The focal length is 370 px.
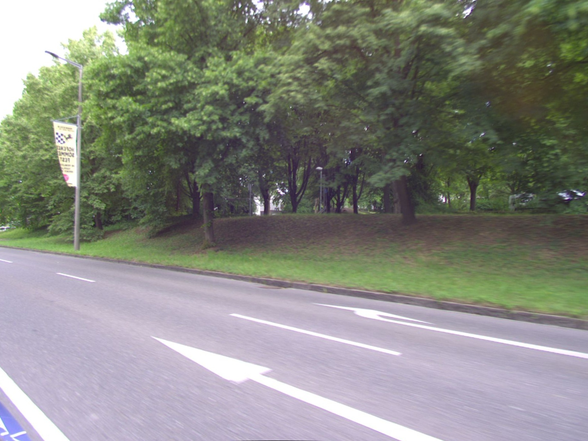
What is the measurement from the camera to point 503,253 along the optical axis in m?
10.7

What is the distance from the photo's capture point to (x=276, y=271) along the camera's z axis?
11190 mm

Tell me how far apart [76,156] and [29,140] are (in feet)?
20.8

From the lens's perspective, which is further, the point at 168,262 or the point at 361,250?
the point at 168,262

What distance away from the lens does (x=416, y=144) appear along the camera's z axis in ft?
36.5

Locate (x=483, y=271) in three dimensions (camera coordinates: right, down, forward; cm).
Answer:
(495, 130, 984)

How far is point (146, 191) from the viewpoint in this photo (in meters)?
21.4

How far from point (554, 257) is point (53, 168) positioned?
29559 mm

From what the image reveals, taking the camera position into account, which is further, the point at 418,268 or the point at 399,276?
the point at 418,268

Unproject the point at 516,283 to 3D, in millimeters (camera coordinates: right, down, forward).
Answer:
(4930, 1366, 8331)

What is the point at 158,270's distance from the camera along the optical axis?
13845mm

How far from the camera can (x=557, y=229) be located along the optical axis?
11210 millimetres

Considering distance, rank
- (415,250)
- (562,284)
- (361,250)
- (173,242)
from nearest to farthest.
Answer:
(562,284) < (415,250) < (361,250) < (173,242)

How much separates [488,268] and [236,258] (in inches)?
338

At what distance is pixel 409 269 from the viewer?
1066 centimetres

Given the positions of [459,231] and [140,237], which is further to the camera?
[140,237]

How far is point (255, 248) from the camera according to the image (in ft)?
53.2

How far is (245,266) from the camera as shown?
12.4m

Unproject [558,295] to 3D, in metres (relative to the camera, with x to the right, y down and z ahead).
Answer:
(4.76, 1.31, 6.82)

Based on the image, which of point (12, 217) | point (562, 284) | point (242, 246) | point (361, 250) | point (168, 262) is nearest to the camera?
point (562, 284)

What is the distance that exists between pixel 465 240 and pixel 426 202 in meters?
25.0

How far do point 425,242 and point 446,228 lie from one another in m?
1.17

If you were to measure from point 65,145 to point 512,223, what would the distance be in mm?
23167
